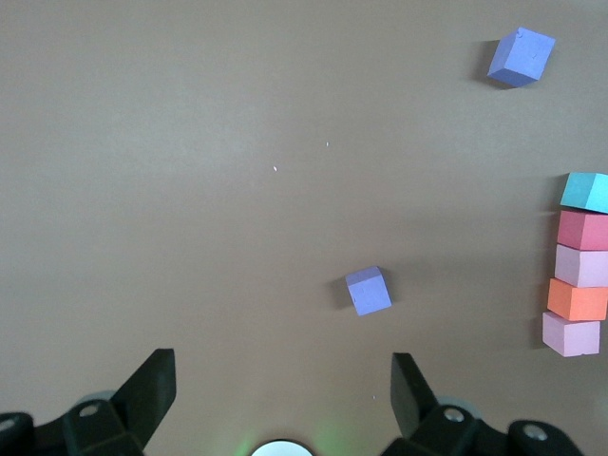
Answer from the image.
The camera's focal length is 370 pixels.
> Estimate the real-world distance between the spot at (162, 206) and the spot at (193, 119). Measure in mm.
164 mm
> distance the spot at (308, 253) and the spot at (429, 161)
Measure in mm.
270 mm
> Checking: how far is the spot at (429, 161) from my camera right now (mm)?
646 mm
> Give the 3D distance separating the spot at (103, 263) and the spot at (362, 316). Measure in mm.
493 mm
> Range to the spot at (103, 263) (mm)?
678 mm
> What's the distance to the spot at (308, 253) from the camera position (mm)?
674 mm
> Compute the depth of the spot at (193, 119) in camera coordinates. Measure in mm.
636 mm
> camera to the spot at (162, 206) distance pls
Measure in mm.
661 mm
